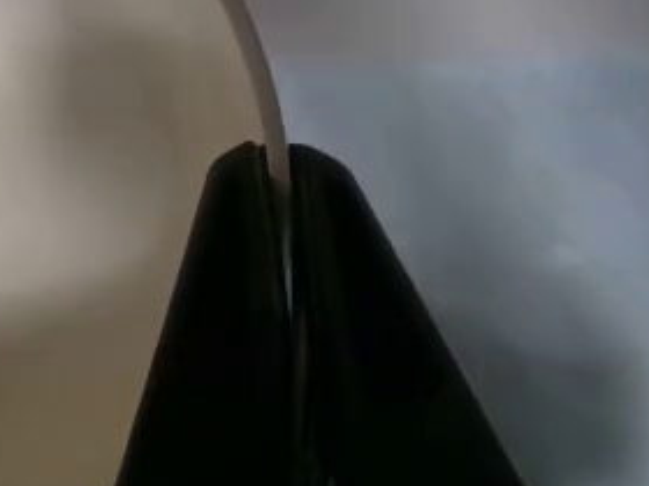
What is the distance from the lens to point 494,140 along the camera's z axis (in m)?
0.61

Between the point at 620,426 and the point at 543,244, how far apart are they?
0.15 meters

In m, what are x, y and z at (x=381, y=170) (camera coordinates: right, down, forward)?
(0.045, -0.061, 0.631)

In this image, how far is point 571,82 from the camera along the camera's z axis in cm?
59.0

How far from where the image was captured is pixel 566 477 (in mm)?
643

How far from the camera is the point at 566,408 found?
63.3 cm

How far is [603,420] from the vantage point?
2.062 ft

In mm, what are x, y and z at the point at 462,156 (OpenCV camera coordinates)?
(107, -70, 616)

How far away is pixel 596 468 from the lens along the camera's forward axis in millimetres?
636

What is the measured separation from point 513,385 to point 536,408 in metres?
0.03

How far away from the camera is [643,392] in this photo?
61.9 centimetres

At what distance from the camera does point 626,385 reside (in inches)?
24.47

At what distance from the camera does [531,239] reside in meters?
0.62

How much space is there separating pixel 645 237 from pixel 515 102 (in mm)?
137

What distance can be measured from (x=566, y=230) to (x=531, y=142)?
7.3 centimetres

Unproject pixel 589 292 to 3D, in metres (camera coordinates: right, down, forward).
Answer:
(0.200, 0.037, 0.615)
